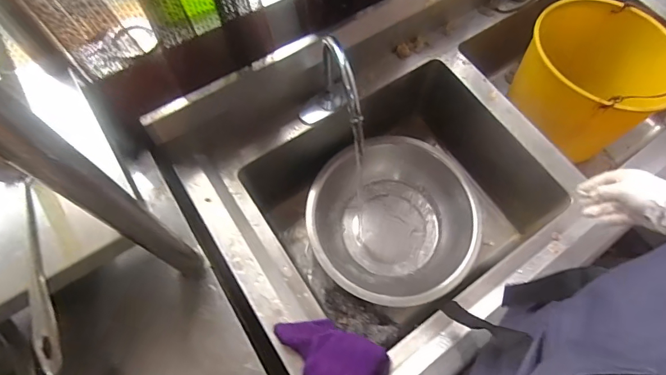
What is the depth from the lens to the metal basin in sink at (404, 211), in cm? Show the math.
Edge pixels: (305, 222), (482, 222)
Real size parallel to the image plane ~ 40.2 cm
Size in pixels = 482 - 305 = 177 px
Focal length ~ 430 px
Distance = focal length * real size / size in pixels = 430 * 40.2 / 177 = 97.7 cm
